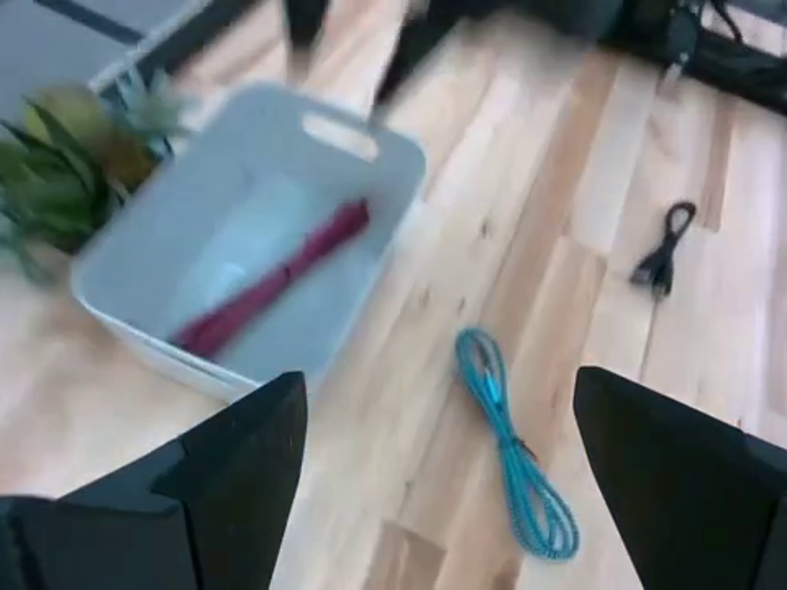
**Fingertips: closer than 100 millimeters to the small green potted plant seen at <56, 171>? (Y/N)**
N

